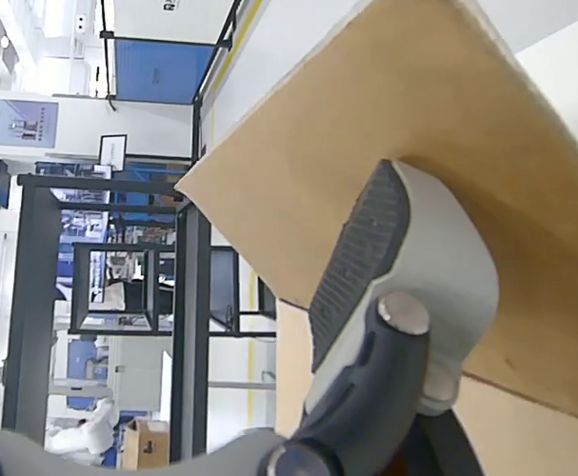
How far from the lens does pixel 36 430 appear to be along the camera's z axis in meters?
0.85

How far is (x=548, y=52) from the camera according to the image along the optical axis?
0.36 metres

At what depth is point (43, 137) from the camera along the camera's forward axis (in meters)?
3.23

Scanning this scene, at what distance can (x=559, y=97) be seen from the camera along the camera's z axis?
35.3cm

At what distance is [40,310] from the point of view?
82.5 centimetres

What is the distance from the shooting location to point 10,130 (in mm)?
3142

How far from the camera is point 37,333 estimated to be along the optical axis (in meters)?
0.82
